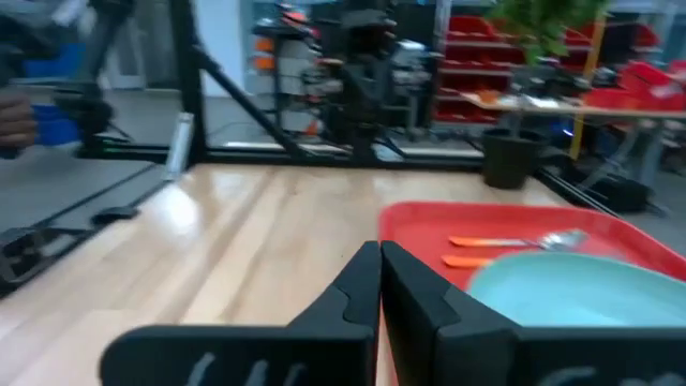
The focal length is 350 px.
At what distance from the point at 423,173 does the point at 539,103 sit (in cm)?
219.9

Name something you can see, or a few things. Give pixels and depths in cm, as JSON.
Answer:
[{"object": "spoon", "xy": [519, 241], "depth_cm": 45.2}]

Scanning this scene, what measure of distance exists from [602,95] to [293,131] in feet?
7.549

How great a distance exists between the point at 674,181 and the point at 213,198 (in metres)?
4.294

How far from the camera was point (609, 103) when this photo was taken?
237.1cm

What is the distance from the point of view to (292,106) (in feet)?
9.429

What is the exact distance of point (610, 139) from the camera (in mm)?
3255

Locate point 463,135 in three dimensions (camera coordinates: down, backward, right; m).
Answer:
(-0.804, -4.629, 1.594)

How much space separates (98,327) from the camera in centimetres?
29.6

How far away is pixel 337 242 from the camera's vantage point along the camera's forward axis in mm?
446

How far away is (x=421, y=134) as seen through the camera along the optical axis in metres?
4.626

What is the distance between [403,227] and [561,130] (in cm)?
344.6

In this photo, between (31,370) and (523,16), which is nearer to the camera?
(31,370)

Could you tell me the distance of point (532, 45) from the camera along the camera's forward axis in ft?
1.825

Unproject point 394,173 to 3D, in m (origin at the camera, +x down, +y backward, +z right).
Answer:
(-0.046, -0.709, 0.102)

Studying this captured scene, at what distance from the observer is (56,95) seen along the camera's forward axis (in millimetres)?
669

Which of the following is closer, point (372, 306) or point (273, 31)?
point (372, 306)

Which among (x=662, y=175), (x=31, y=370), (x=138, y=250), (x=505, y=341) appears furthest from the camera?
(x=662, y=175)
